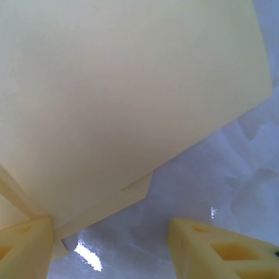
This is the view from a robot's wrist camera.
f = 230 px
Before approaching the paper at [88, 99], the arm must first move 0.9 cm to the left and 5.0 cm up.
Measured from the camera, the paper at [88, 99] is 8.5 cm away.
